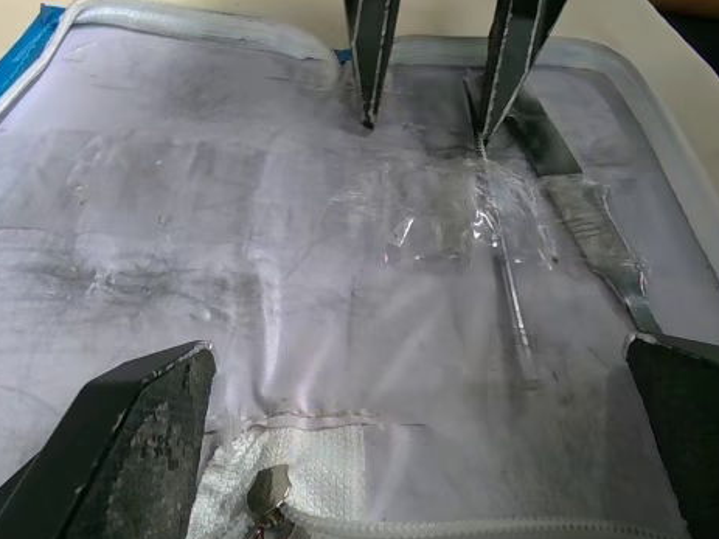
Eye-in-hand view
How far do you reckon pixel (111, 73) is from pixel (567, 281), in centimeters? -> 14.0
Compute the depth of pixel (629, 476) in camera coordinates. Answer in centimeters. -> 9.3
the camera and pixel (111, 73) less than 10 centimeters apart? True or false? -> False.
